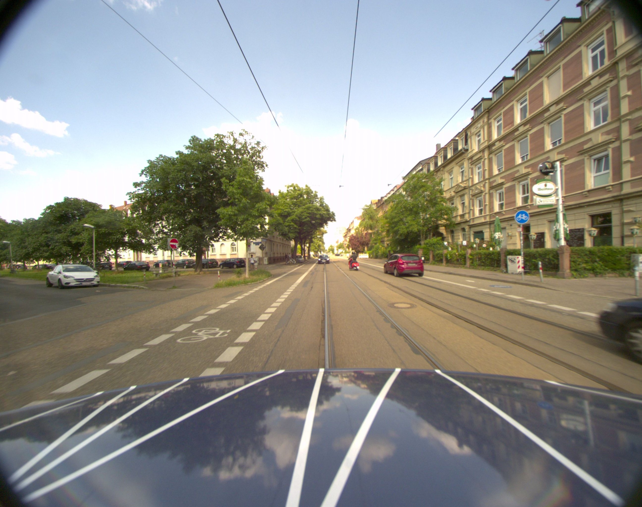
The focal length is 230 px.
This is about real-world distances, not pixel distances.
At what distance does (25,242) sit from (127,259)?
23144 millimetres

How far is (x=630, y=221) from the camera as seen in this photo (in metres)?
12.3

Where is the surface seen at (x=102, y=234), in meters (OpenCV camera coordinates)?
(-20.89, -2.02, 21.45)

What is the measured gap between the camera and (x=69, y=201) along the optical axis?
25.5 metres

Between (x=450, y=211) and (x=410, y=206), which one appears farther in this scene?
(x=410, y=206)

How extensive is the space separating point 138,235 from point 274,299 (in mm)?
23982

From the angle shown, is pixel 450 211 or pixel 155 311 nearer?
pixel 155 311

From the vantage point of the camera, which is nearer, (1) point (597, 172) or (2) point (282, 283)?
(2) point (282, 283)

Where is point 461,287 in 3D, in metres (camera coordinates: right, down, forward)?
(5.93, 1.35, 9.62)

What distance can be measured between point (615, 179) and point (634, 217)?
8.80ft

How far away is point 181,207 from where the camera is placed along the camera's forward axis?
18279 mm

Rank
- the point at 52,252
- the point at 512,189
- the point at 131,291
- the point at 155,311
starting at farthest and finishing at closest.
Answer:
the point at 52,252 → the point at 512,189 → the point at 131,291 → the point at 155,311

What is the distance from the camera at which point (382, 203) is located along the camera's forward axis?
64.3 metres

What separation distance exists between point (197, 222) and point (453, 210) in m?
30.5

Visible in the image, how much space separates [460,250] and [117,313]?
25.7m

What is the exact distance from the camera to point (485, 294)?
8.00 metres

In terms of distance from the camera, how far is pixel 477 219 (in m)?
24.7

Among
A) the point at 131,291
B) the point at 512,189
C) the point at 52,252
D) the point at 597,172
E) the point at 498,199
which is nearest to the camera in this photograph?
the point at 131,291

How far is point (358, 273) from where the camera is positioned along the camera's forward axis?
17.2 meters

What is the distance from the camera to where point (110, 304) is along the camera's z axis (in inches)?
357

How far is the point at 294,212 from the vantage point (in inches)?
1427

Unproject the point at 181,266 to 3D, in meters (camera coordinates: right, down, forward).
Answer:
(-22.41, 1.61, 35.92)

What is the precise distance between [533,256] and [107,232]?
33143mm
